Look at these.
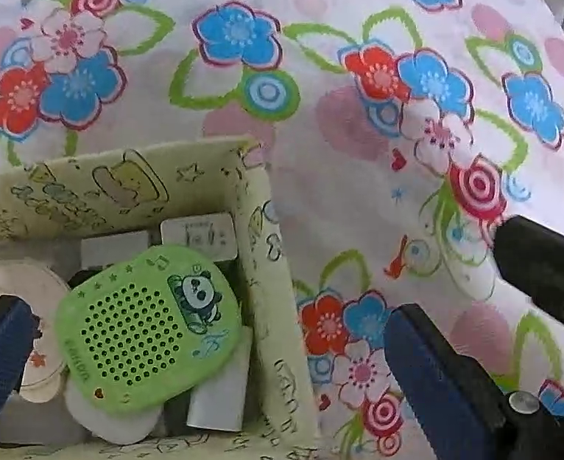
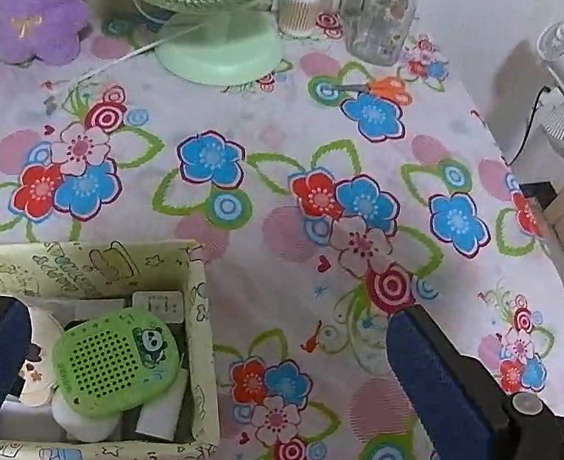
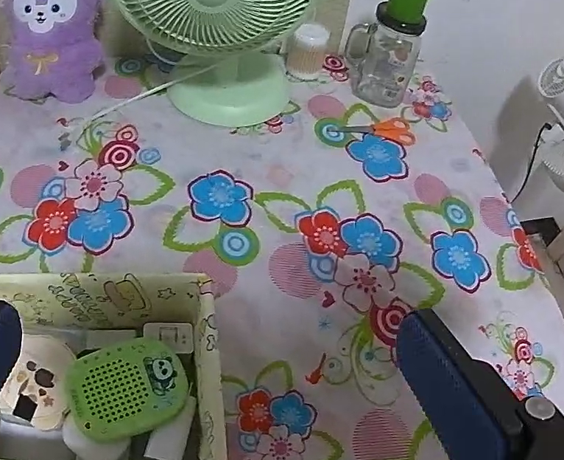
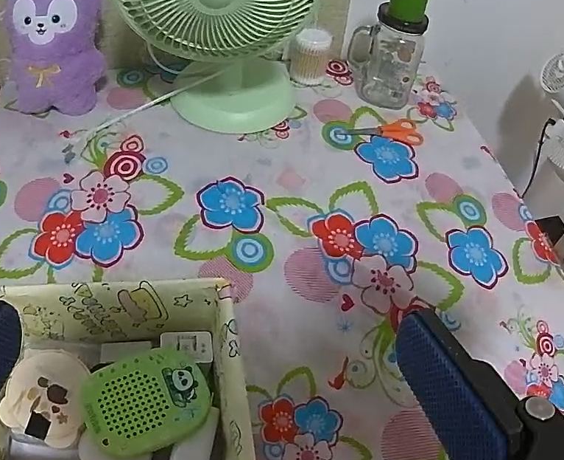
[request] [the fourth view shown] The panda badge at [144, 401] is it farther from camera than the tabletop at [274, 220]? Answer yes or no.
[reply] no
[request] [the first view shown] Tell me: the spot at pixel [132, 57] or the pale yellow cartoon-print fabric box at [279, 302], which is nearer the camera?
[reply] the pale yellow cartoon-print fabric box at [279, 302]
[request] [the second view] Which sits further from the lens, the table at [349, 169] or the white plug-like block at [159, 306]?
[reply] the table
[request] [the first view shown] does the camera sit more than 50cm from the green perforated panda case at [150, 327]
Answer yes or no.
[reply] no
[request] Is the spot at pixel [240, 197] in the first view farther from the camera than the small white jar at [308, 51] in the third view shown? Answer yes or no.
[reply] no
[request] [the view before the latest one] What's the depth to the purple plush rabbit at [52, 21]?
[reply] around 47.2cm
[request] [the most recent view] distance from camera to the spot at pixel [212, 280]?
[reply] around 32.5cm
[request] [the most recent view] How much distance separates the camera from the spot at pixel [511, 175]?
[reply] around 113.5cm
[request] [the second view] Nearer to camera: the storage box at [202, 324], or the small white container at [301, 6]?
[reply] the storage box
